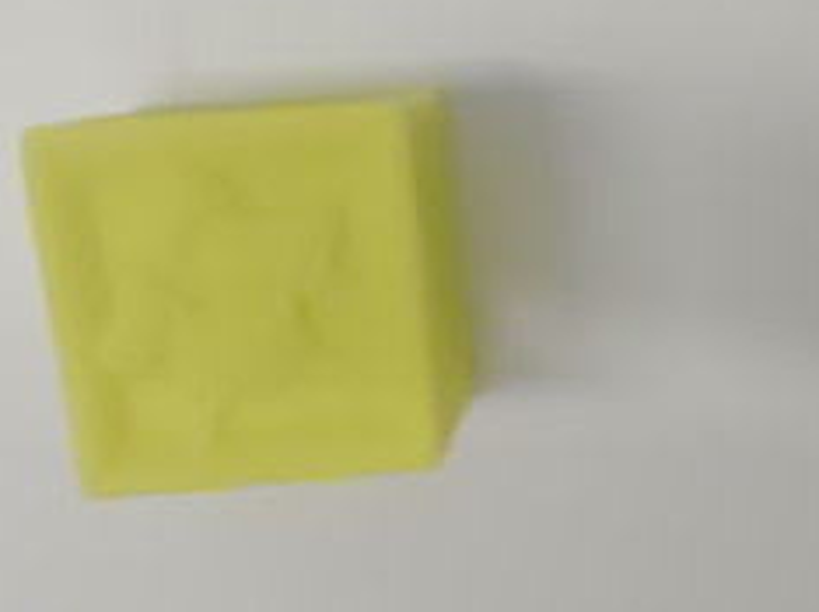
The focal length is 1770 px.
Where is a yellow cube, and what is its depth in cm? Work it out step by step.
Pixel: (246, 260)
Opposite edges: (232, 111), (271, 480)
Apparent size = √((271 - 232)² + (480 - 111)²) = 371 px
Actual size ≈ 5.3 cm
Depth = focal length × actual size / apparent size = 1770 × 5.3 / 371 = 25.3 cm
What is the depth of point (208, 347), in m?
0.258
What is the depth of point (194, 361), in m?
0.259
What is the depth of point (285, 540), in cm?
32.1
